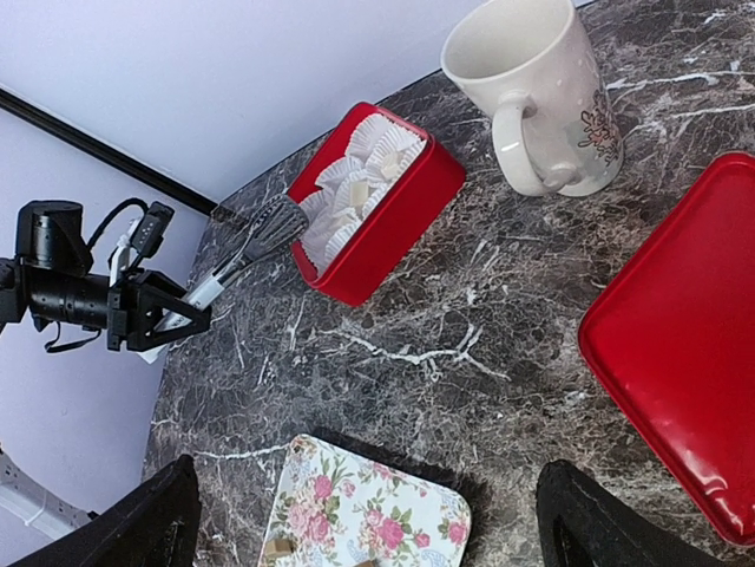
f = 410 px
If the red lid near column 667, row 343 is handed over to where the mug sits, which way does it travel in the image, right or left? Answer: Left.
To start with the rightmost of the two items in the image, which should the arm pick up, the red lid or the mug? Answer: The red lid.
